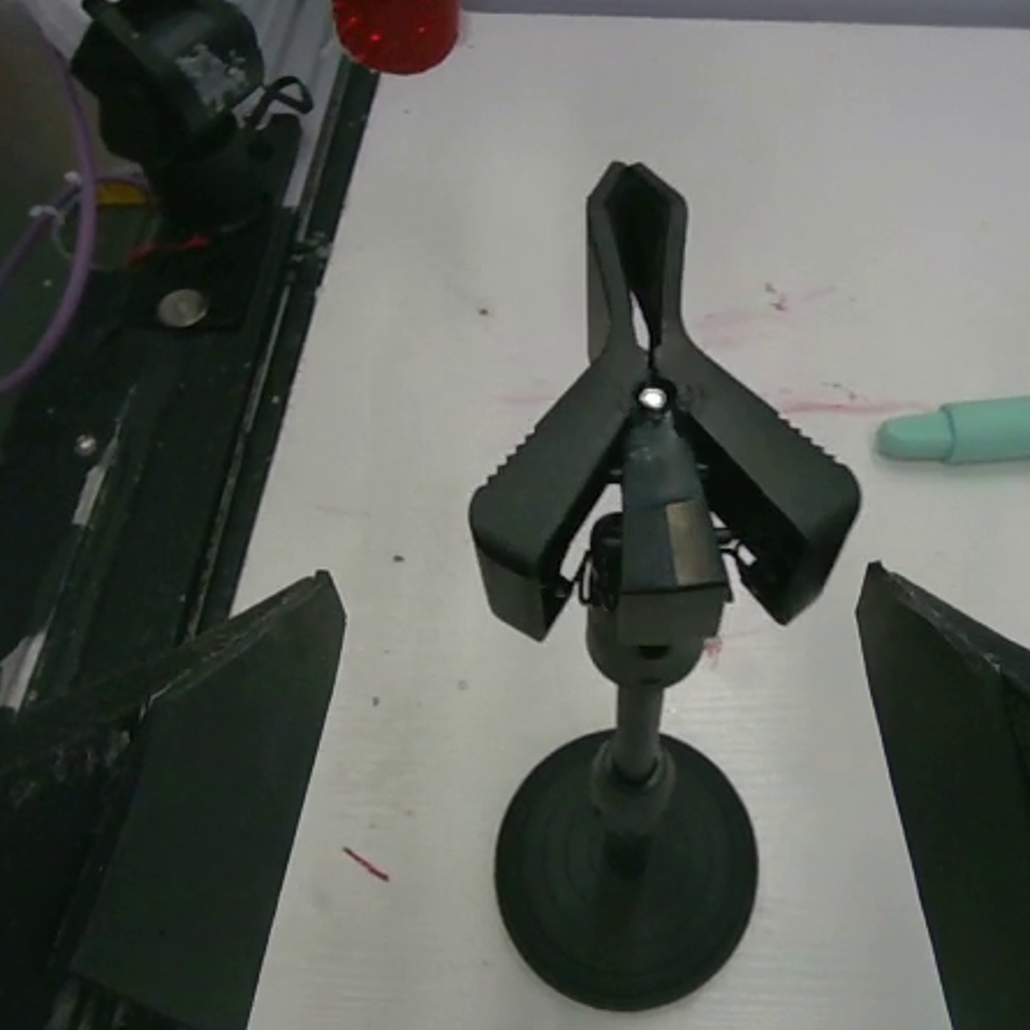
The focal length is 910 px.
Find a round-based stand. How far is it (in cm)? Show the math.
Pixel: (621, 943)
Edges: (496, 871), (755, 871)
Size in the image = 755 - 496 = 259 px
Physical size: about 10.7 cm
Depth = focal length * physical size / size in the image = 910 * 10.7 / 259 = 37.6 cm
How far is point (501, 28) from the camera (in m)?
0.718
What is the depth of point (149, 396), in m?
0.511
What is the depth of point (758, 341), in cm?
54.3
